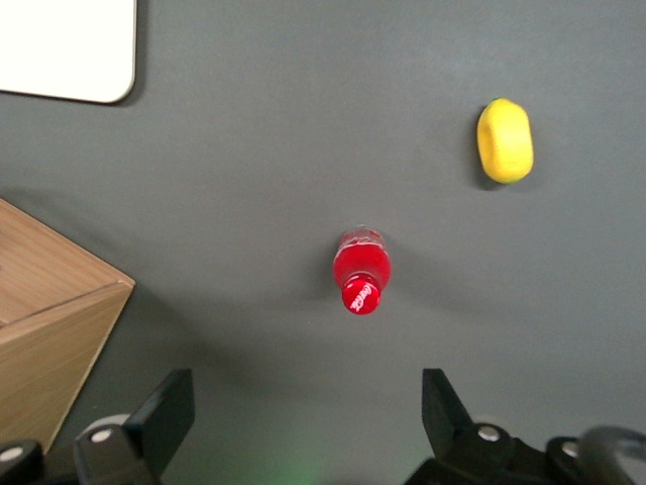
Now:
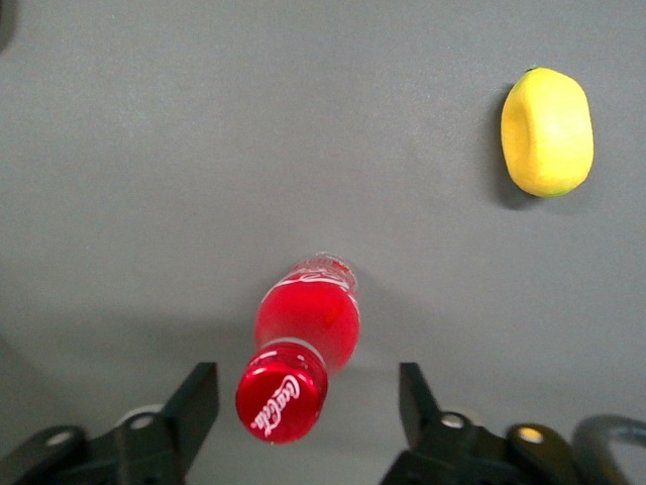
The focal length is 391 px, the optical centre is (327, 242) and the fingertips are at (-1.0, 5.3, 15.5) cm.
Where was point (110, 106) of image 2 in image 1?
[211, 133]
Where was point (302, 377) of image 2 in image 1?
[371, 285]
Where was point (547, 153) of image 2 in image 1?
[504, 157]
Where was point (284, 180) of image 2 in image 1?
[332, 178]
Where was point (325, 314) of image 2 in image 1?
[374, 260]
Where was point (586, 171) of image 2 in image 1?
[529, 167]
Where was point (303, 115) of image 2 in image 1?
[343, 133]
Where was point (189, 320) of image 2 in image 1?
[274, 279]
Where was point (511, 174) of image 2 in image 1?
[484, 168]
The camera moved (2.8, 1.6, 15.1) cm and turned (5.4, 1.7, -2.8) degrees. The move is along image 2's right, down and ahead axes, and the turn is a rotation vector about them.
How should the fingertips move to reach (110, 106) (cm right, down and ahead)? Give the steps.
In image 1: (211, 133)
Lens distortion: small
Corrected for the turn = (211, 133) rotated by (-5.4, -1.7, 2.8) degrees = (206, 165)
Disparity in x = 206 − 110 = 96 px
Pixels from centre = 206 − 327 = -121 px
Depth = (focal length × move right − pixels from centre × move ahead) / disparity = (391 × 2.8 − (-121) × 15.1) / 96 = (1094.8 − (-1827.1)) / 96 = 2921.9 / 96 = 30.4 cm
Right of the camera ≈ -17.1 cm
Down from the camera ≈ -10.7 cm
Offset = (right, down, depth) − fingertips = (-17.1, -10.7, 30.4) − (-1.0, 5.3, 15.5) = (-16.1, -16.0, 14.9) cm
Would the fingertips close on that exact spot? no
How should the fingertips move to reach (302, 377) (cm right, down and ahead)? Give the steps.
In image 1: (371, 285)
Lens distortion: small
Corrected for the turn = (371, 285) rotated by (-5.4, -1.7, 2.8) degrees = (357, 324)
Disparity in x = 357 − 302 = 55 px
Pixels from centre = 357 − 327 = 30 px
Depth = (focal length × move right − pixels from centre × move ahead) / disparity = (391 × 2.8 − 30 × 15.1) / 55 = (1094.8 − 453) / 55 = 641.8 / 55 = 11.7 cm
Right of the camera = (x − centre x) × depth / focal length = (302 − 327) × 11.7 / 391 = -0.7 cm
Down from the camera = (y − centre y) × depth / focal length = (377 − 242) × 11.7 / 391 = 4.0 cm
Offset = (right, down, depth) − fingertips = (-0.7, 4.0, 11.7) − (-1.0, 5.3, 15.5) = (0.3, -1.3, -3.8) cm
Would the fingertips close on that exact spot? maybe
